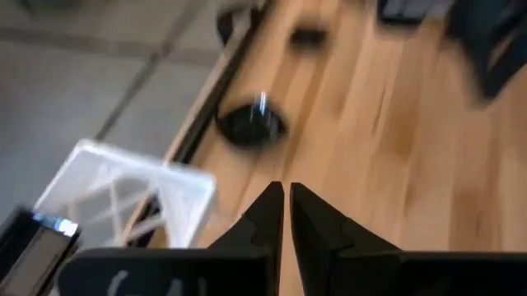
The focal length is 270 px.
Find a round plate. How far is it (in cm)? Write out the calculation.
Pixel: (250, 124)
Endpoints: (226, 138), (276, 113)
Span in pixels = √((276 - 226)² + (138 - 113)²) = 56 px
Physical span ≈ 7.7 cm
Depth = focal length · physical span / span in pixels = 270 · 7.7 / 56 = 37.1 cm
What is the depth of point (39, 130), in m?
1.892
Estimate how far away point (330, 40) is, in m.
0.455
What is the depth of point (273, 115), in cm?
36.6
